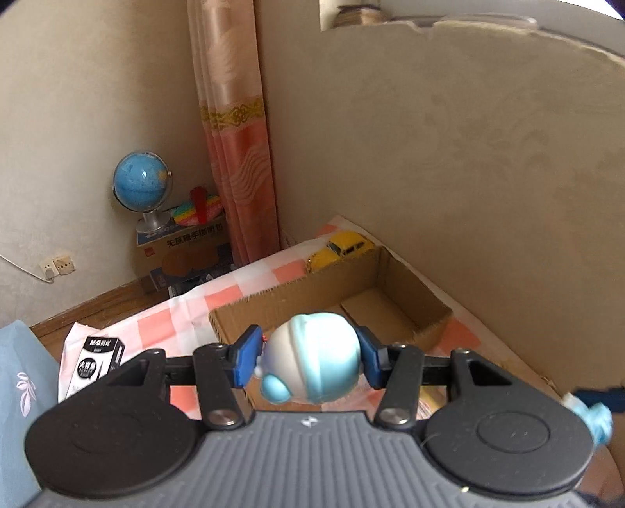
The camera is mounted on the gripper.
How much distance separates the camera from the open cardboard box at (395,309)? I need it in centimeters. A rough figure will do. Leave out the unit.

37

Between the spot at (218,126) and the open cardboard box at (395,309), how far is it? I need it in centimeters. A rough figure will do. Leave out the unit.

60

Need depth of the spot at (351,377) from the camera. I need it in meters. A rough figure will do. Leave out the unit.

0.11

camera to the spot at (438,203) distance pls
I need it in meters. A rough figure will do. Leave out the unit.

0.36

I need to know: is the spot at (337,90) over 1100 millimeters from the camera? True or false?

False

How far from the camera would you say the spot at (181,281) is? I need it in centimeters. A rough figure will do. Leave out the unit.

102

